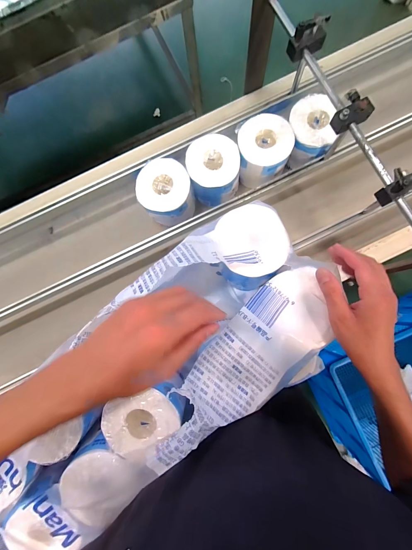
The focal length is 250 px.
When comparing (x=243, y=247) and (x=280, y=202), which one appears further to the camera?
(x=280, y=202)

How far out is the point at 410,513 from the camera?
0.680 ft

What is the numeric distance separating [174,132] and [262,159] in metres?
0.302

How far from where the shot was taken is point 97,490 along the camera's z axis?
1.107 feet

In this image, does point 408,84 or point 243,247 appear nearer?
point 243,247

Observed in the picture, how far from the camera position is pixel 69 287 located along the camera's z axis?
561 mm

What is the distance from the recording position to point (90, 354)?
227 mm

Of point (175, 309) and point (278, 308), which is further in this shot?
point (278, 308)

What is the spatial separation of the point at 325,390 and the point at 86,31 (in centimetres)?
180.2

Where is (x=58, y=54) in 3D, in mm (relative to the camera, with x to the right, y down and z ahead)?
(-528, -786, 887)

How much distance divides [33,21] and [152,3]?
0.405 metres

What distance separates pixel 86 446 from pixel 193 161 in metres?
0.533

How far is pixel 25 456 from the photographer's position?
342 millimetres

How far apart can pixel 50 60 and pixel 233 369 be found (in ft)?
3.996

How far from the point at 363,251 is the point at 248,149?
1.146ft

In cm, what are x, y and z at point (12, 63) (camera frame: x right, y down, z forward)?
(-66.9, -73.1, 85.9)

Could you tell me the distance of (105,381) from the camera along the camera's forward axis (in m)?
0.217

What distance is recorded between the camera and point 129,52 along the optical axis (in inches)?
67.96

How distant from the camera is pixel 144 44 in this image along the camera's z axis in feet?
5.486

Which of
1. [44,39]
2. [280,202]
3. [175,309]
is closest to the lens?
[175,309]

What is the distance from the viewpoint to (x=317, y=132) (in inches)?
19.37

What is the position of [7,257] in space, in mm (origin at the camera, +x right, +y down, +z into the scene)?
(-516, -46, 645)

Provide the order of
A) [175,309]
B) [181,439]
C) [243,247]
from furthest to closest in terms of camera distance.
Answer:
[243,247]
[181,439]
[175,309]
